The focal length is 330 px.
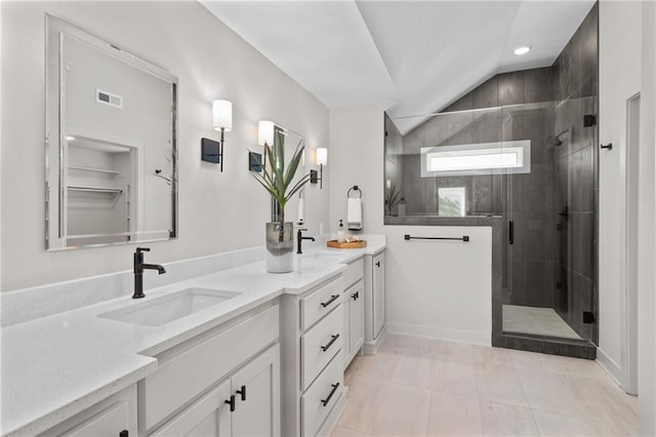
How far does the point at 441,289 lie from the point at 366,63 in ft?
7.00

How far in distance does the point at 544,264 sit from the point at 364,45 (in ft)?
8.37

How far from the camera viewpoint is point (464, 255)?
3082 mm

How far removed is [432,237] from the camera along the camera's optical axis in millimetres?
3197

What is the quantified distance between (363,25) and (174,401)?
2116mm

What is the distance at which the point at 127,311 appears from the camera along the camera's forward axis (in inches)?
47.6

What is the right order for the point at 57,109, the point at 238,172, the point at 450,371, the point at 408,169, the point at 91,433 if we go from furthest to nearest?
the point at 408,169 → the point at 450,371 → the point at 238,172 → the point at 57,109 → the point at 91,433

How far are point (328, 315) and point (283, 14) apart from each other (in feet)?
5.61

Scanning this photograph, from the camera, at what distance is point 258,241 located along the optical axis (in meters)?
2.31

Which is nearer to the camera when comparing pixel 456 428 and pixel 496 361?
pixel 456 428

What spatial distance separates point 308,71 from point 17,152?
2.03m

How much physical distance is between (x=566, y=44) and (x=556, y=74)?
18.1 inches

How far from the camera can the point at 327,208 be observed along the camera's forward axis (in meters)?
3.56

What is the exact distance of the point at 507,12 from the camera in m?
2.57

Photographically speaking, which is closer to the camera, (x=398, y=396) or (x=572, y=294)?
(x=398, y=396)

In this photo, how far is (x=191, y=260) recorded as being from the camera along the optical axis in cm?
170

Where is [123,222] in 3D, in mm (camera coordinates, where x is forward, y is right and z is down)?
(1387, -861, 15)

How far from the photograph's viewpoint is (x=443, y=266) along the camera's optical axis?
3.16 meters

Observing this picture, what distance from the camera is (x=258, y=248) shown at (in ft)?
7.42

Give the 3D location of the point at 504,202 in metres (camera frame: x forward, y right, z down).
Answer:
(3.08, 1.65, -0.15)

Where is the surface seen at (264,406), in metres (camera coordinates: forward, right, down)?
(1.31, -0.25, 0.75)

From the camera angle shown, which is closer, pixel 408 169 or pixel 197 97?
pixel 197 97

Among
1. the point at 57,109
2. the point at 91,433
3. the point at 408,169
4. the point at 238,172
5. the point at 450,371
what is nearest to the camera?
the point at 91,433
